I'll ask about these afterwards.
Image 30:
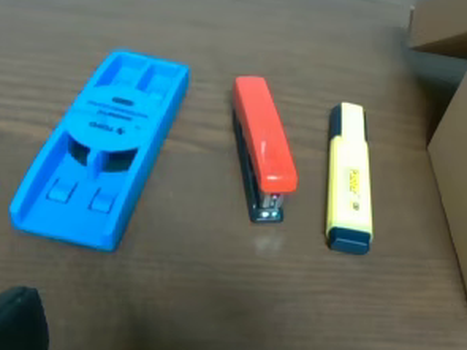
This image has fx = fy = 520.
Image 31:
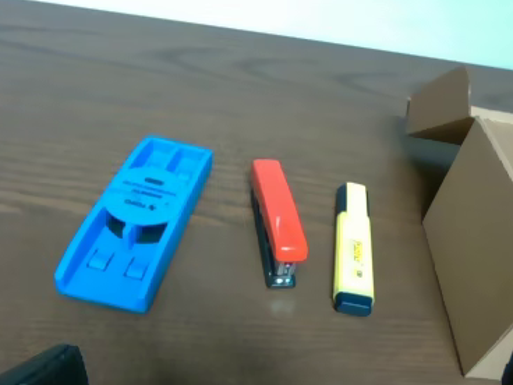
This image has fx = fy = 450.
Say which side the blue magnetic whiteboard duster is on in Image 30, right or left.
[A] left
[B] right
A
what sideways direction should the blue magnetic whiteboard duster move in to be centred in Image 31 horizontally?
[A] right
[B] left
A
